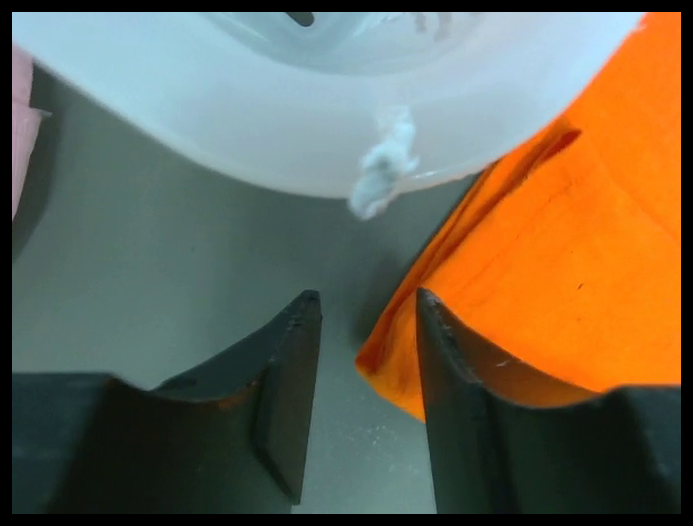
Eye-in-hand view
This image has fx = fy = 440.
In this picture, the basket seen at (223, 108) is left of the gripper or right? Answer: Left.
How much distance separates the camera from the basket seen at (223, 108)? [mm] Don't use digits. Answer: Forty-seven millimetres.
